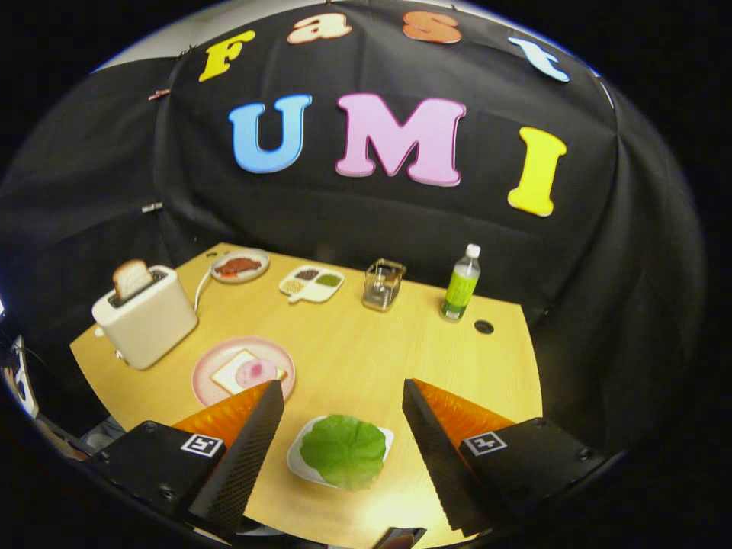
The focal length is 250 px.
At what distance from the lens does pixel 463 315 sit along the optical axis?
606 mm

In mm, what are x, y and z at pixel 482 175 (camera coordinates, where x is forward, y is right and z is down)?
(577, 318, -308)

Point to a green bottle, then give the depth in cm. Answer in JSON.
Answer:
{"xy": [461, 284], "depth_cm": 52.7}

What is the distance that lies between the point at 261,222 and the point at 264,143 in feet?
1.07

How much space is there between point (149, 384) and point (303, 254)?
2.228ft

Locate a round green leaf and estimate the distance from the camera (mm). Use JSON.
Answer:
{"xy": [344, 450], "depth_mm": 265}

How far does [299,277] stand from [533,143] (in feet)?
2.68

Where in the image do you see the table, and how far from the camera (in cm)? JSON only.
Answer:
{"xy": [357, 343], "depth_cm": 50.1}

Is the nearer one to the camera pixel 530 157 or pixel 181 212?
pixel 530 157

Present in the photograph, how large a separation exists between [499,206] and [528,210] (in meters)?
0.10

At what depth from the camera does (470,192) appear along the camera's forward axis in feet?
2.01

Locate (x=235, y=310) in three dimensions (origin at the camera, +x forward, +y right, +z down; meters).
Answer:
(0.560, -0.324, 0.102)

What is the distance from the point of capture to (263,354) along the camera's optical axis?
42.9 cm

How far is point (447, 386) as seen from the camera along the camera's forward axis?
0.41 metres

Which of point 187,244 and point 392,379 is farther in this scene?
point 187,244

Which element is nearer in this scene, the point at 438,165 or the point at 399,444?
the point at 399,444

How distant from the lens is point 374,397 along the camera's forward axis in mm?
383

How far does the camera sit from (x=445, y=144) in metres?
0.56

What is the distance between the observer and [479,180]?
58.6 cm

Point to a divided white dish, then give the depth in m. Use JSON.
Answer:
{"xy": [311, 284], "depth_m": 0.669}

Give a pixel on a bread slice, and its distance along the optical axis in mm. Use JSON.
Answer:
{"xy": [232, 370], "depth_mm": 364}

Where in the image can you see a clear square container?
(384, 284)

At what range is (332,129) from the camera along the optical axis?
59.7 centimetres
